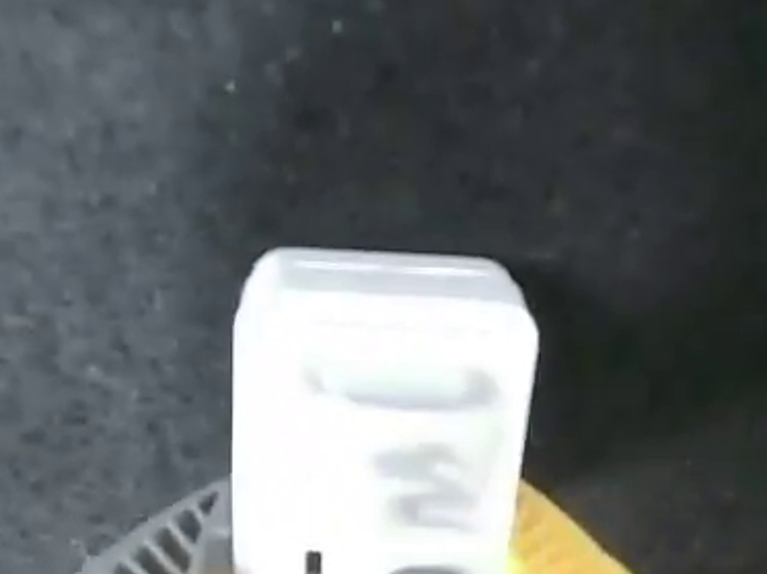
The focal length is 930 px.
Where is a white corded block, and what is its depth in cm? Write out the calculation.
Position in the image: (379, 365)
Endpoints: (233, 477), (515, 491)
Size in pixels = sqrt((515 - 233)^2 + (491 - 477)^2) = 282 px
Real size ≈ 3.0 cm
Distance from the camera = focal length * real size / size in pixels = 930 * 3.0 / 282 = 9.9 cm
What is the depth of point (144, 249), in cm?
10.4
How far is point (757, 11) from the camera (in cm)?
8.9
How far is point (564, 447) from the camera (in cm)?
12.0
